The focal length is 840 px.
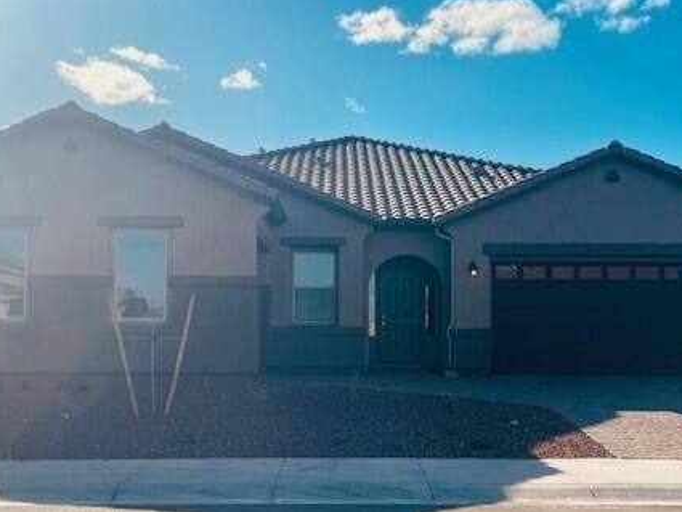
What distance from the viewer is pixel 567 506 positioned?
798cm

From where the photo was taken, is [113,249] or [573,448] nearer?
[573,448]

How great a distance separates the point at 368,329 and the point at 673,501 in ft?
33.1

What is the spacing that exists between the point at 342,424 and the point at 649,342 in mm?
8899

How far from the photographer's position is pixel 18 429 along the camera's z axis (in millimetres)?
11161

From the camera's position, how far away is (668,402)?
14118 mm

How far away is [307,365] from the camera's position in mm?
17521

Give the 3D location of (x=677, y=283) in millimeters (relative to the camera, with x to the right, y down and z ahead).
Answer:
(6972, 565, 17685)

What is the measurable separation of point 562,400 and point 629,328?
444 cm

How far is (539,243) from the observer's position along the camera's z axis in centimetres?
1740

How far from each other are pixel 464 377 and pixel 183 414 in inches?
273

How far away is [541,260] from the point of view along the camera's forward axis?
1764 cm

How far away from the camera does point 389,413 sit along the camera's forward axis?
1228cm

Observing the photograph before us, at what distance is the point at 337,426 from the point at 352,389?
309cm

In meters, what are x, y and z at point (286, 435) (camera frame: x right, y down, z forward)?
(-0.70, 2.30, 10.78)

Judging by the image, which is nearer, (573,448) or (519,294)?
(573,448)

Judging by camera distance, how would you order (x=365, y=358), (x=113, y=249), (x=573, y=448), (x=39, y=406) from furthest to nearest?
(x=365, y=358) → (x=113, y=249) → (x=39, y=406) → (x=573, y=448)

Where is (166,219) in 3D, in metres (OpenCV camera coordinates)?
(-3.10, -0.65, 14.90)

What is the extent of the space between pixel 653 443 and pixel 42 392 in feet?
30.4

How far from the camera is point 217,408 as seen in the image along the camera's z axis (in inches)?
486

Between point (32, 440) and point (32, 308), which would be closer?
point (32, 440)

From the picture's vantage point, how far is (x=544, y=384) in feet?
52.7

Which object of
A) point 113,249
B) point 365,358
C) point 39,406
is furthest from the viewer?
point 365,358
